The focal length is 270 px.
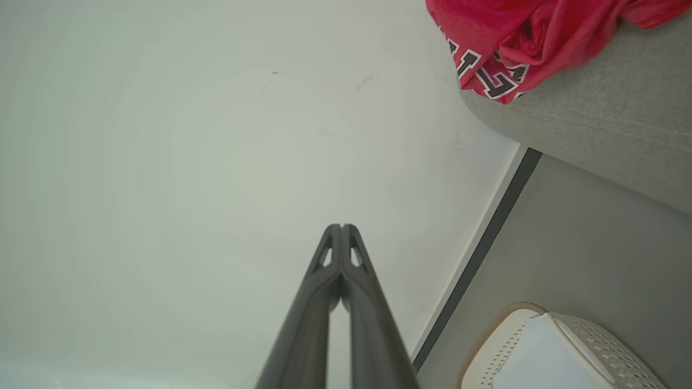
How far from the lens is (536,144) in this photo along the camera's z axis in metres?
0.29

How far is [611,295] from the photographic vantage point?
16.03 inches

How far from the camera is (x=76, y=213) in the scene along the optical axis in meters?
0.57

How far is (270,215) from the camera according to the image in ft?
2.00

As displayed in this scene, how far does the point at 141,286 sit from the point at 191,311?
0.14 m

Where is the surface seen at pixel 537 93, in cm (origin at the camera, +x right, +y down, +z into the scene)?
(17.4, -11.1, 22.6)

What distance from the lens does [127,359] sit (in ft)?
2.65

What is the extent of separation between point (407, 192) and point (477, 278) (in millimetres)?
347

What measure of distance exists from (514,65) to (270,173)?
1.540 ft

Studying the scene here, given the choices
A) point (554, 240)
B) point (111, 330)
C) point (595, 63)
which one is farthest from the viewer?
point (111, 330)

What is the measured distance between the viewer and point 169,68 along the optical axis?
0.46m

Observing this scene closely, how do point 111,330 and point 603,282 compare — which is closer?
point 603,282

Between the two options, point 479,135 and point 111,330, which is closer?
point 479,135

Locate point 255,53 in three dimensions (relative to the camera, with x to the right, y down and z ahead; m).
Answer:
(-0.156, -0.294, 0.460)

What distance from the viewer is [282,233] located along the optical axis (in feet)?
2.08

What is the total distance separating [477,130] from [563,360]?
442mm

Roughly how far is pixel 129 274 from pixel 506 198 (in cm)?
96.2

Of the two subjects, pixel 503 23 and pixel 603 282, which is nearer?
pixel 503 23

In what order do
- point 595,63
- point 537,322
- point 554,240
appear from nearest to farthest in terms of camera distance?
point 595,63 < point 537,322 < point 554,240

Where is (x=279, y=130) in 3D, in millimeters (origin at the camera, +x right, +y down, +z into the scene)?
(-129, -175, 524)

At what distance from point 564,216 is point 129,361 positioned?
126.7cm

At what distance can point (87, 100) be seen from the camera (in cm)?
47.2

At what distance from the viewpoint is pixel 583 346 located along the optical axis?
328 millimetres
